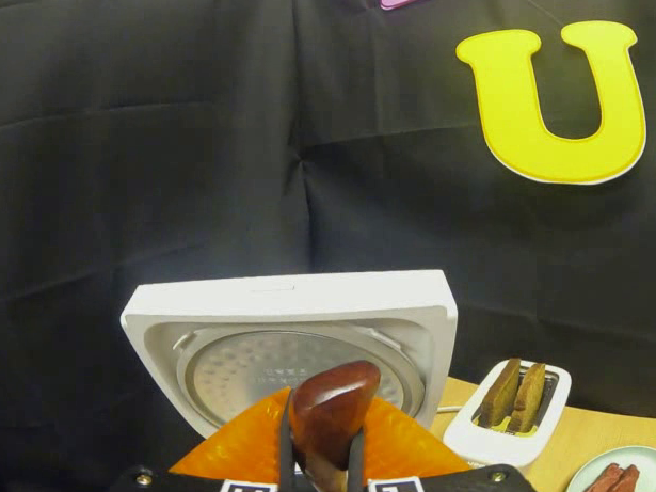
- Which lies at a shorter distance from the camera: the spot at pixel (540, 35) or the spot at pixel (283, 438)?
A) the spot at pixel (283, 438) B) the spot at pixel (540, 35)
- A
- Depth to the spot at pixel (78, 377), please.
A) 126.2 centimetres B) 70.8 centimetres
- B
- How distant is the spot at pixel (283, 438) from the spot at pixel (588, 143)?
A) 57.0 centimetres B) 83.0 centimetres
- A
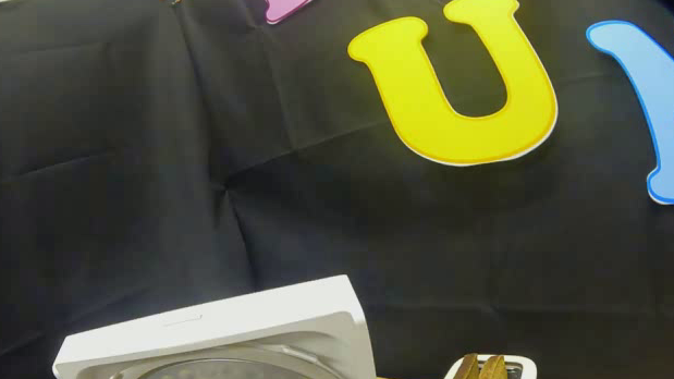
- Which lies at a shorter distance from the camera: the spot at pixel (299, 9) or the spot at pixel (427, 249)?
A) the spot at pixel (427, 249) B) the spot at pixel (299, 9)
- A
- Depth to the spot at pixel (425, 328), please.
A) 61.0 centimetres B) 114.3 centimetres
- A
- How distant is the spot at pixel (425, 328) from the spot at pixel (274, 376)?
A) 34.0 centimetres B) 50.8 centimetres
- B
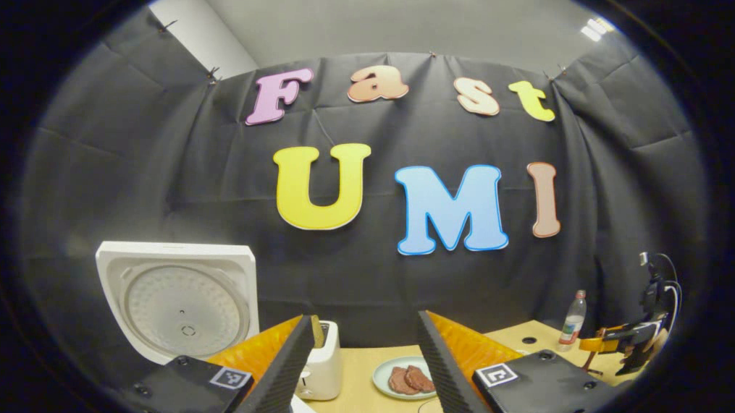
- Which lies at a shorter distance from the camera: the spot at pixel (397, 346) or the spot at pixel (407, 82)?
A) the spot at pixel (407, 82) B) the spot at pixel (397, 346)
- B
- Depth to the spot at pixel (348, 179), please.
A) 54.3 centimetres B) 77.7 centimetres C) 38.0 centimetres D) 111.0 centimetres
- B
- How distant is the spot at pixel (399, 167) from the spot at pixel (392, 291)?
A) 100.8 centimetres B) 21.9 centimetres C) 46.9 centimetres D) 216.4 centimetres
- C
